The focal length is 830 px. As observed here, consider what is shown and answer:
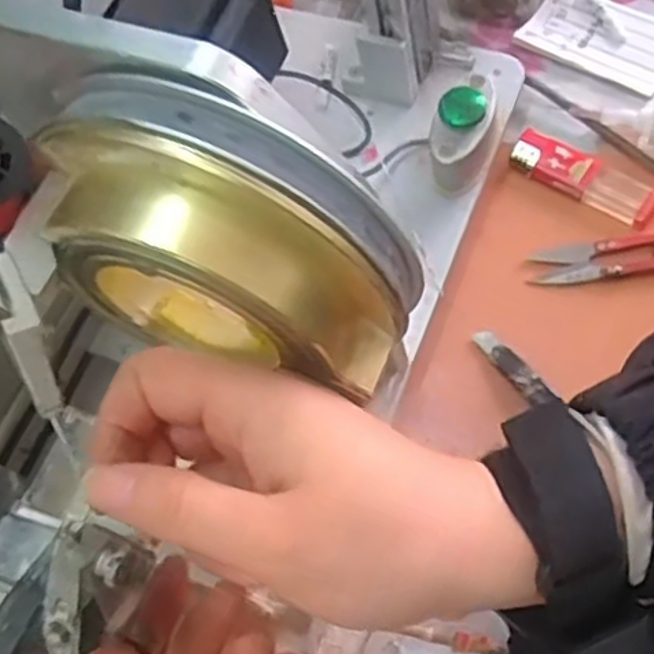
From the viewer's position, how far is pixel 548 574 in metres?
0.22

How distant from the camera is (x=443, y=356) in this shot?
0.40 m

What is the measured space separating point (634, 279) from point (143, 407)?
257 millimetres

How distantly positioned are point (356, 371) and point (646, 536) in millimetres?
101

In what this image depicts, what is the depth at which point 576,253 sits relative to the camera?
0.41 m

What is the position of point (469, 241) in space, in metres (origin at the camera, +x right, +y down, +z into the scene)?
(0.075, -0.044, 0.422)

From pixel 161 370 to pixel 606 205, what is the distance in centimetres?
26.4

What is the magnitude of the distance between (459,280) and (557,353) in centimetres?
6.1

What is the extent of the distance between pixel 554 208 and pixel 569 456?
0.22 meters

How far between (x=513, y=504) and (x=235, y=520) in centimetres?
7.8

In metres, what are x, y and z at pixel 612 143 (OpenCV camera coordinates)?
(0.156, -0.099, 0.437)

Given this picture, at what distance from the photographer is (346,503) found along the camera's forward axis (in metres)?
0.23

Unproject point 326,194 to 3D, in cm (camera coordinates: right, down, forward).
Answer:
(0.1, -3.5, 22.7)

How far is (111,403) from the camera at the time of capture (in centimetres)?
25.4

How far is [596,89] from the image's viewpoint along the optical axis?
0.46 m

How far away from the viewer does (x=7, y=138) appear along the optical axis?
9.61 inches

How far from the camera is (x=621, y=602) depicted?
24.0 centimetres

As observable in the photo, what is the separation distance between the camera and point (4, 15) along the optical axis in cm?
24.3
